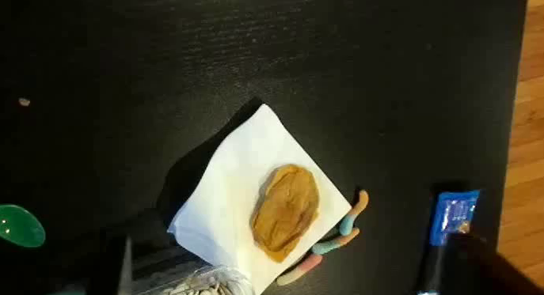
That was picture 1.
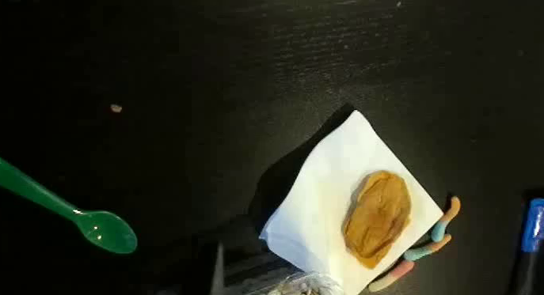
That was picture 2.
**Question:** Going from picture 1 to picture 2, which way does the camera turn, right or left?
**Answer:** Left.

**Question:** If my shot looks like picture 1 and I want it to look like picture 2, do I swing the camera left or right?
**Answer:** Left.

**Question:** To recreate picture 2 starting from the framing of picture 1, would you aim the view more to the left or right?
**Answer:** Left.

